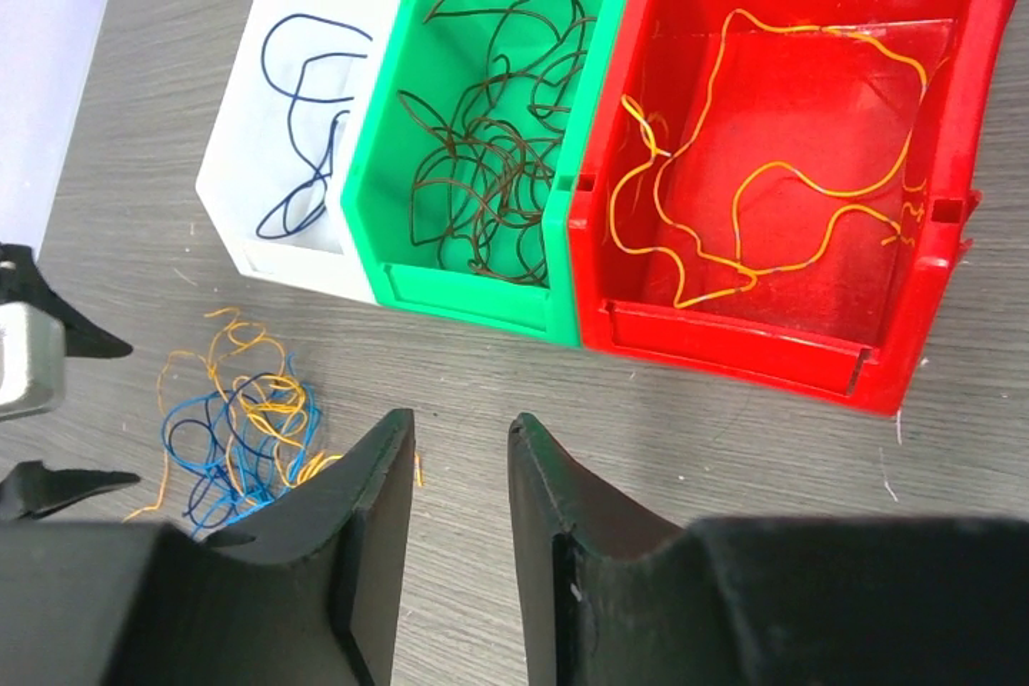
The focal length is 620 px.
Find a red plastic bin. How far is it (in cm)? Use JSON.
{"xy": [819, 106], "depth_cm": 26.9}
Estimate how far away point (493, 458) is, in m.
0.323
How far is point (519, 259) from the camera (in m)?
0.325
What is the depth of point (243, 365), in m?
0.433
